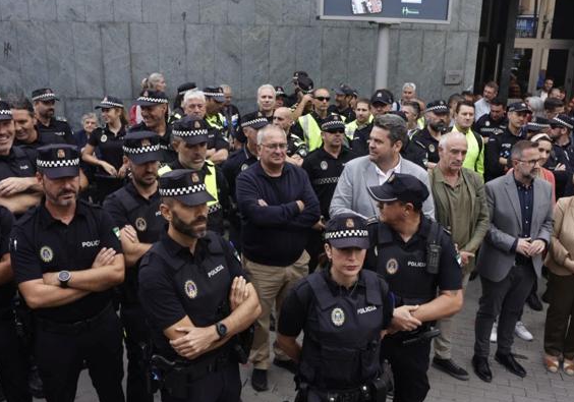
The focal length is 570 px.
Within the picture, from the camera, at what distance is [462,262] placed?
5.35m

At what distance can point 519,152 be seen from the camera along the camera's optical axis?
17.9 feet

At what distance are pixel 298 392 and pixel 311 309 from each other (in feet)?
1.60

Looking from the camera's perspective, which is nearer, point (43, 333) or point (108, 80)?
point (43, 333)

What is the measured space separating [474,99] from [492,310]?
6.53m

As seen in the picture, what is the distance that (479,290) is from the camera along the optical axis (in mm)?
7727

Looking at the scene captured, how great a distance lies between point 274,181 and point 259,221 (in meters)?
0.41

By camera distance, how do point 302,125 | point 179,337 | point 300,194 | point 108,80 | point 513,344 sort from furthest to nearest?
point 108,80 > point 302,125 > point 513,344 > point 300,194 > point 179,337

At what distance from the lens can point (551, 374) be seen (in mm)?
5735

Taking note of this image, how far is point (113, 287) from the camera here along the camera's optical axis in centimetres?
382

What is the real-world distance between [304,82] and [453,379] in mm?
6475

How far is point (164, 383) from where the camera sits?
10.4 feet

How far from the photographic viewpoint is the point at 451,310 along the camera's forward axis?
3769 millimetres

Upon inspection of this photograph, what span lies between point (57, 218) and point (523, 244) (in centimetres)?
405

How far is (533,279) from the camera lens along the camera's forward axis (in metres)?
5.70

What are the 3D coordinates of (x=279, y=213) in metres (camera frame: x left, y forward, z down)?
(0.07, 4.87, 0.11)

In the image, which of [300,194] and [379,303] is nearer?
[379,303]

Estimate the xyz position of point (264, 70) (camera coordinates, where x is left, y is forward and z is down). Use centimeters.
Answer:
(47, 1168, -264)

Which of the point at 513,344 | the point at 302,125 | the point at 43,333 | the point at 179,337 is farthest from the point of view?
the point at 302,125

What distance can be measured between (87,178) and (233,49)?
5.74 meters

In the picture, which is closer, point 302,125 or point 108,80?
point 302,125

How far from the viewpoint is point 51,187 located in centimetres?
358

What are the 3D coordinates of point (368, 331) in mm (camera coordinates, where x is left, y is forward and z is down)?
(-448, 3164, 718)
